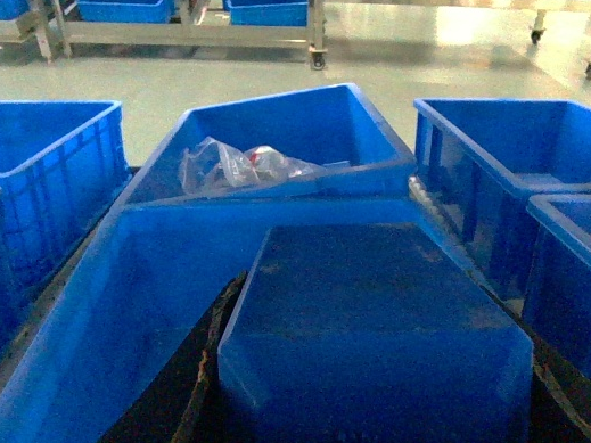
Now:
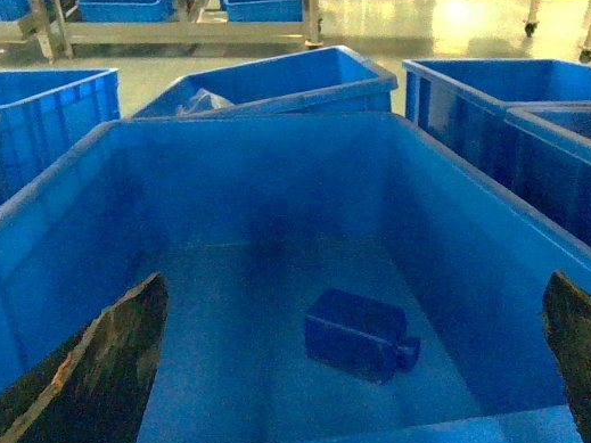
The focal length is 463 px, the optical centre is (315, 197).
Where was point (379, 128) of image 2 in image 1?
[398, 215]
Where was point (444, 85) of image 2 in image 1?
[459, 143]
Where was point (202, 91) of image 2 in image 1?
[209, 139]
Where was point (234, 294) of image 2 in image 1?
hidden
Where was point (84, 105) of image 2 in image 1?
[88, 150]
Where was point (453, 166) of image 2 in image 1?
hidden
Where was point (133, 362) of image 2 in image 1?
on the gripper
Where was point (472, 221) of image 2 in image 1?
hidden
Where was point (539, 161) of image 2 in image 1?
[562, 264]
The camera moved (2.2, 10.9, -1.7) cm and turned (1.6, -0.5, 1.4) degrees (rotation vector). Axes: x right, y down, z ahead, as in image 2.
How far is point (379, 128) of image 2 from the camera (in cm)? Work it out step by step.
Match in image 1: (398, 215)
Lens distortion: small
Corrected for the turn = (398, 215) rotated by (-1.6, 0.5, -1.4) degrees = (403, 226)
Shift in y = 226 - 128 = 98 px
Pixels from centre = 226 - 197 = 29 px
Depth = (focal length · move down - pixels from centre · move ahead) / shift = (463 · 10.9 - 29 · (-1.7)) / 98 = (5046.7 - (-49.3)) / 98 = 5096 / 98 = 52.0 cm
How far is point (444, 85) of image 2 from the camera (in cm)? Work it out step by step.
Match in image 1: (459, 143)
Lens distortion: small
Corrected for the turn = (459, 143) rotated by (-1.6, 0.5, -1.4) degrees = (462, 152)
Shift in y = 152 - 85 = 67 px
Pixels from centre = 152 - 197 = -45 px
Depth = (focal length · move down - pixels from centre · move ahead) / shift = (463 · 10.9 - (-45) · (-1.7)) / 67 = (5046.7 - 76.5) / 67 = 4970.2 / 67 = 74.2 cm
